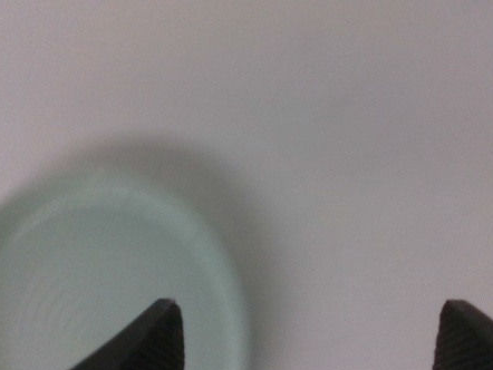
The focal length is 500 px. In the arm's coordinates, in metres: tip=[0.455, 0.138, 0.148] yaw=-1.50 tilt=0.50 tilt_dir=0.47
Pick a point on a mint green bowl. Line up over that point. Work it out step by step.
Mint green bowl: pixel (93, 291)
Where the gripper would land: (352, 295)
Error right in the image ≈ -0.144 m
Error up in the image ≈ 0.000 m
Image right, in the arm's axes = (cos(yaw), sin(yaw)) = (cos(-1.50), sin(-1.50)) = (0.071, -0.997)
Image up, in the arm's axes = (-sin(yaw), cos(yaw)) = (0.997, 0.071)
Move = error right · image right + error up · image up = -0.144 · (0.071, -0.997) + 0.000 · (0.997, 0.071) = (-0.010, 0.144) m
Goal = tip + move = (0.455, 0.138) + (-0.010, 0.144) = (0.445, 0.282) m
Distance to move = √((-0.010)² + 0.144²) = 0.144 m
Lined up already (within 0.02 m)? 0.144 ≥ 0.02, so no
